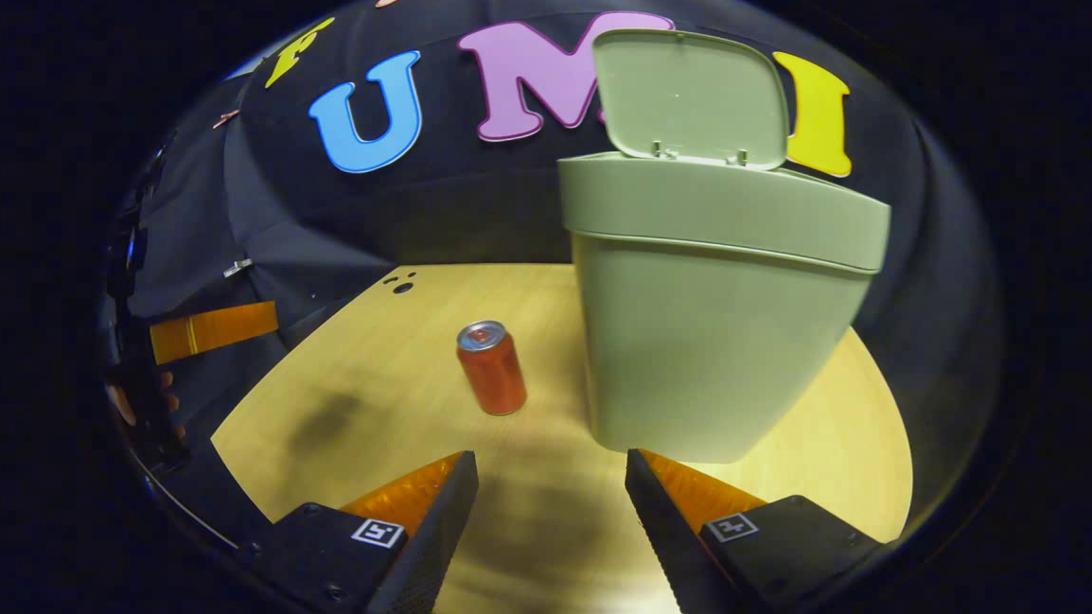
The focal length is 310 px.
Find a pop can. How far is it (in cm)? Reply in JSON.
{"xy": [491, 367], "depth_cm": 30.0}
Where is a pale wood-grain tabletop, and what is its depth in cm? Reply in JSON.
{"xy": [396, 397], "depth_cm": 39.0}
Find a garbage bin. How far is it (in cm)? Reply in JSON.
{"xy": [698, 311], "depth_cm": 15.1}
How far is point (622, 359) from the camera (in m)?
0.197
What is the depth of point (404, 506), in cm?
8.6
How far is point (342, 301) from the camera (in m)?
0.812
